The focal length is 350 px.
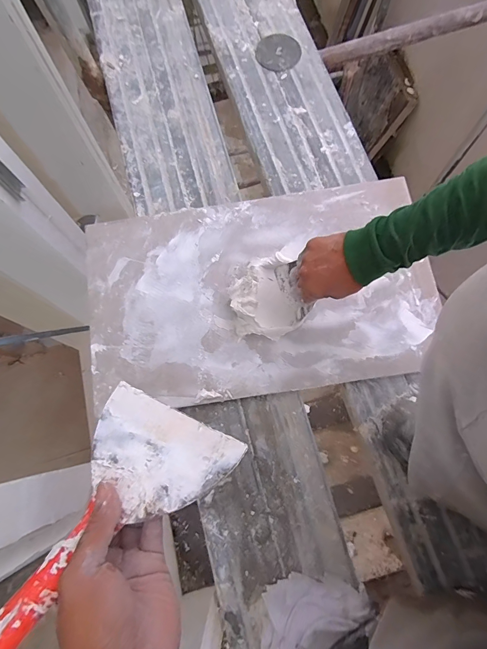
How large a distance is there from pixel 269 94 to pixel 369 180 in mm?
281

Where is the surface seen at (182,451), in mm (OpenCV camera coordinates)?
(-56, 116, 318)

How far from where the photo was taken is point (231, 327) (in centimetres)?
59.2

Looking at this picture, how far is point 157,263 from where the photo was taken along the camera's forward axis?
0.622 metres

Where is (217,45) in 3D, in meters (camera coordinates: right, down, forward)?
(-0.055, -0.599, 0.748)

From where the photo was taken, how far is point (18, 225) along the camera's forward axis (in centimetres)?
82.7

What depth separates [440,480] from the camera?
1.455 ft

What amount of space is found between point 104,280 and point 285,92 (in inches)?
21.06

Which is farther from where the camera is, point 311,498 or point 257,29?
point 257,29

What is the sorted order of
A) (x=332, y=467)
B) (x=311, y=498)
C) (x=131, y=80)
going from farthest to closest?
(x=332, y=467) > (x=131, y=80) > (x=311, y=498)

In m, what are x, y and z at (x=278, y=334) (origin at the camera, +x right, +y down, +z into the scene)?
(0.058, 0.017, 0.582)

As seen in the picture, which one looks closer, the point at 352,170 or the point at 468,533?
the point at 468,533

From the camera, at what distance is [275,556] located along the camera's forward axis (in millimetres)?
528

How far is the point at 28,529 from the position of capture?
1.840 ft

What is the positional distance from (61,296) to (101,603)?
115.4 cm

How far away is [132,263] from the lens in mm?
622

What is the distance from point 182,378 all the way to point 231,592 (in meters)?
0.324

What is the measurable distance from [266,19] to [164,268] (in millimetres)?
622

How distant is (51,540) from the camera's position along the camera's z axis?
1.990 feet

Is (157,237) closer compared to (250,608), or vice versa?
(250,608)

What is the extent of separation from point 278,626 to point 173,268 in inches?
22.43

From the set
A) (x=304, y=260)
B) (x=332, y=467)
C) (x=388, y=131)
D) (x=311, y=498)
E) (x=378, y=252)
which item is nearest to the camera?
(x=378, y=252)

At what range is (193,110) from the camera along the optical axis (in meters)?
0.711
